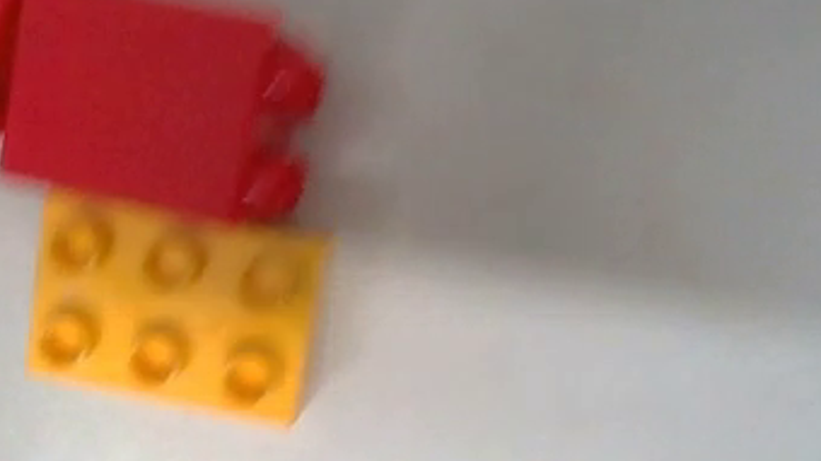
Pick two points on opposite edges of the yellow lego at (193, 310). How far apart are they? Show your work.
Actual size ≈ 4.7 cm
Opposite edges: (36, 283), (310, 331)
Size in the image = √((310 − 36)² + (331 − 283)²) = 278 px
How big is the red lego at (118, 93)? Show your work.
Actual size ≈ 4.3 cm
Opposite edges: (12, 75), (295, 125)
Size in the image = √((295 − 12)² + (125 − 75)²) = 287 px
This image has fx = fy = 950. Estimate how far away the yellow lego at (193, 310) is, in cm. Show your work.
Distance = focal length × actual size / size in the image = 950 × 4.7 / 278 = 16.1 cm
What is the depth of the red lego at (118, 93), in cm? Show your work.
Distance = focal length × actual size / size in the image = 950 × 4.3 / 287 = 14.2 cm
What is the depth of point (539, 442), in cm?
17.0
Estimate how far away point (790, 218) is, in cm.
15.5
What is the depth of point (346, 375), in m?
0.173
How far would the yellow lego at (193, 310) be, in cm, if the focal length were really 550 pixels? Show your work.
Distance = focal length × actual size / size in the image = 550 × 4.7 / 278 = 9.3 cm
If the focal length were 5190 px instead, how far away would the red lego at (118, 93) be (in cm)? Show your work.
Distance = focal length × actual size / size in the image = 5190 × 4.3 / 287 = 77.8 cm
